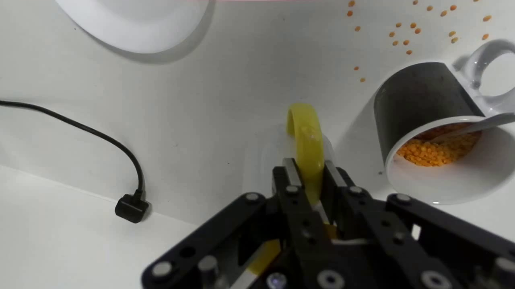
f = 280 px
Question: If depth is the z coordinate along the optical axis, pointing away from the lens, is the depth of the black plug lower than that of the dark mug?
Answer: no

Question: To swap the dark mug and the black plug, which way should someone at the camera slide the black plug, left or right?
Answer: right

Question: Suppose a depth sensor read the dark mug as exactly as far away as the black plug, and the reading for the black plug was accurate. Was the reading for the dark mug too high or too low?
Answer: too high

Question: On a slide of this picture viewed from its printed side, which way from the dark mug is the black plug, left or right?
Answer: left

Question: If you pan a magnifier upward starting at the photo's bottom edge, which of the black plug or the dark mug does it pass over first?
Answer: the black plug

